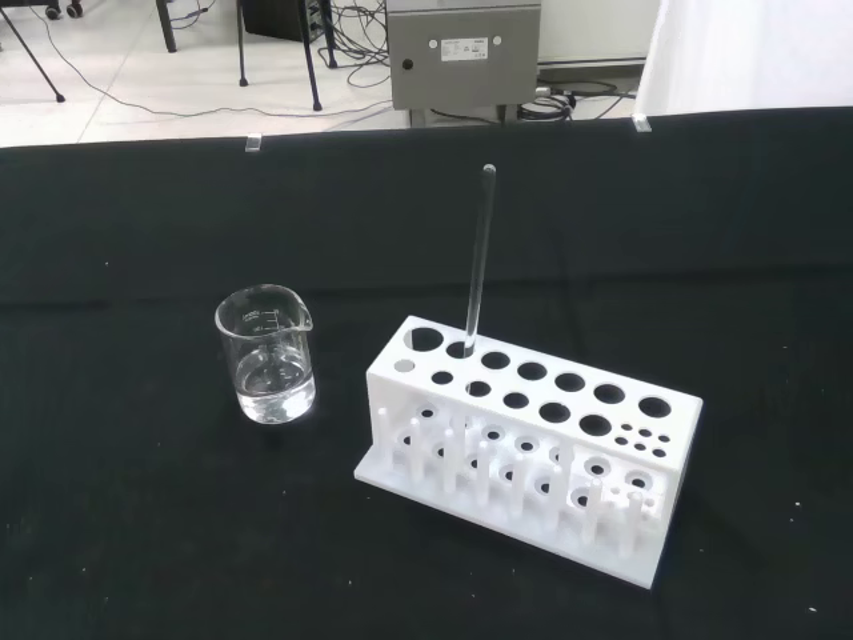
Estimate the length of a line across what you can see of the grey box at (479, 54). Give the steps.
Real size ≈ 43.7 cm
Edge pixels: (391, 54), (537, 54)
Size in the image = 537 - 391 = 146 px
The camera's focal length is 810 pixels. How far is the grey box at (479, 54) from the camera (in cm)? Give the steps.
Depth = focal length * real size / size in the image = 810 * 43.7 / 146 = 242.4 cm
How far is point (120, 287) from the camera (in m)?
0.822
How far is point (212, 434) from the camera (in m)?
0.667
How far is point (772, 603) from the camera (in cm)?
54.1
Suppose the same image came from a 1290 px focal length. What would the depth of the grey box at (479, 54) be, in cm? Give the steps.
Depth = focal length * real size / size in the image = 1290 * 43.7 / 146 = 386.1 cm
